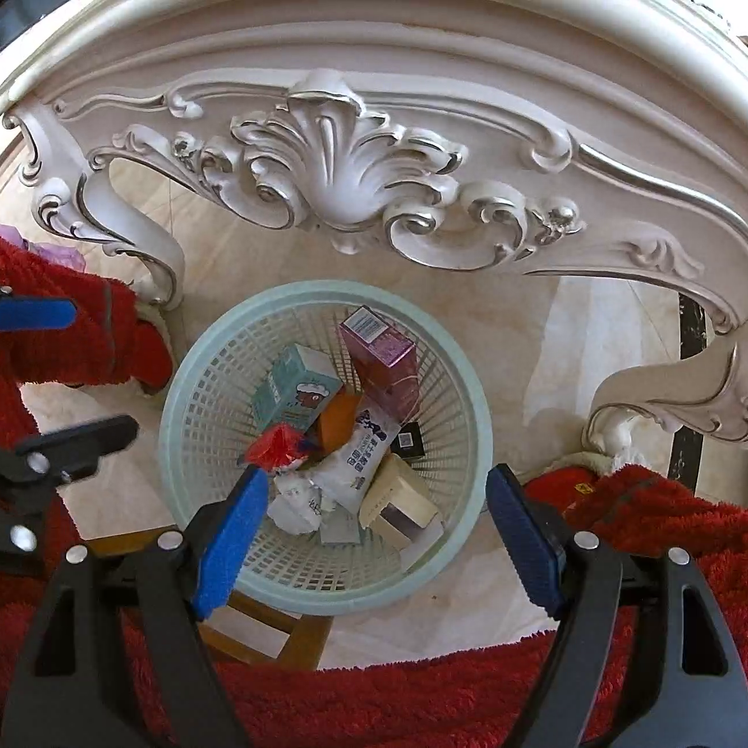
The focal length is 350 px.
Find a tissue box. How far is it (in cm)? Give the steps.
Location: (301, 382)
Edges: (273, 423), (323, 353)
Apparent size = √((323 - 273)² + (423 - 353)²) = 86 px
Actual size ≈ 7.9 cm
Depth = focal length · actual size / apparent size = 350 · 7.9 / 86 = 32.2 cm
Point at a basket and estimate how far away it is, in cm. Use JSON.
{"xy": [292, 572], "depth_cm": 24.4}
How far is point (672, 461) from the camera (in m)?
0.43
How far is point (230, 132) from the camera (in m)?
0.15
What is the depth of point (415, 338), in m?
0.27
